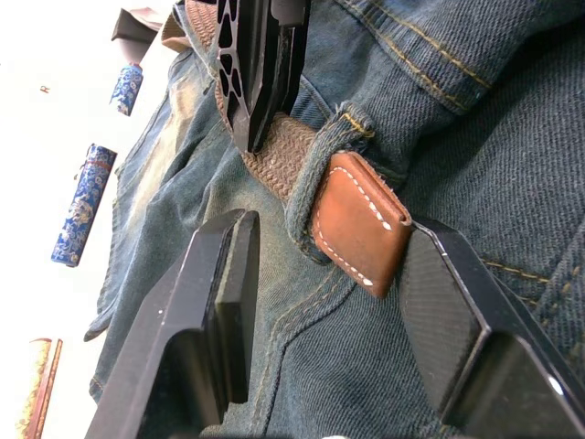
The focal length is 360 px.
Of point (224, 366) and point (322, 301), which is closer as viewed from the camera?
point (224, 366)

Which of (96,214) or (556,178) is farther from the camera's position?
(96,214)

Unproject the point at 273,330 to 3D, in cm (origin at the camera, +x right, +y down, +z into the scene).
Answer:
(-0.7, 4.7, 14.9)

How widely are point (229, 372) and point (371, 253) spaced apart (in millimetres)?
59

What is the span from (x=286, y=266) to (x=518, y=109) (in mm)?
100

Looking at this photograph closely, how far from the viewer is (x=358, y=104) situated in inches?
4.46

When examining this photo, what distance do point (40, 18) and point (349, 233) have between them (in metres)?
1.010

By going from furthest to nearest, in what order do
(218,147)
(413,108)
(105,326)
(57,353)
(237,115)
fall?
(57,353) → (105,326) → (218,147) → (237,115) → (413,108)

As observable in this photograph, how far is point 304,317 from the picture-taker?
5.29 inches

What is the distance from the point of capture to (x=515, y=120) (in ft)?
0.315

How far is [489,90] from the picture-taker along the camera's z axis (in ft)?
0.336

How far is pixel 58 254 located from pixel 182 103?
1.212 ft

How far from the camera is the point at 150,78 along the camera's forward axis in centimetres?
64.6

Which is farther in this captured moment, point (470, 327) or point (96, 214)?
point (96, 214)

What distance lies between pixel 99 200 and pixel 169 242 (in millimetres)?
433

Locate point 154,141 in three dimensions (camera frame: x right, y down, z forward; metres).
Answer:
(-0.167, -0.094, 0.441)

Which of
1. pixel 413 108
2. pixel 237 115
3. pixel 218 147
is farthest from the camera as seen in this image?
pixel 218 147

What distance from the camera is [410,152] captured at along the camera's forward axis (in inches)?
4.24

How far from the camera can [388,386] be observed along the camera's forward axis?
0.314 feet

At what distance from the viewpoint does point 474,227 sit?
91mm

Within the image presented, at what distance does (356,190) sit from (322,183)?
0.034 ft

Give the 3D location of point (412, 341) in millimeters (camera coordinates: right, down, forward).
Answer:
(34, 34, 99)

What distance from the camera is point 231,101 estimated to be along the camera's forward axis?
15.5 cm
